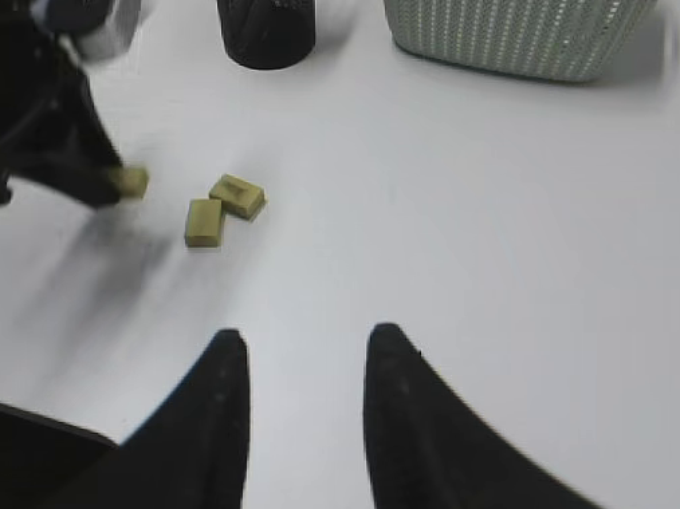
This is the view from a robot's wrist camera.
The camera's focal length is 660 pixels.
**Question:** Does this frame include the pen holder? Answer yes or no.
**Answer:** yes

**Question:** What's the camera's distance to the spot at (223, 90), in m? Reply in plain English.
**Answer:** Maybe 0.488 metres.

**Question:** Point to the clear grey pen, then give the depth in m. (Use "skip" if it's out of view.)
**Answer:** skip

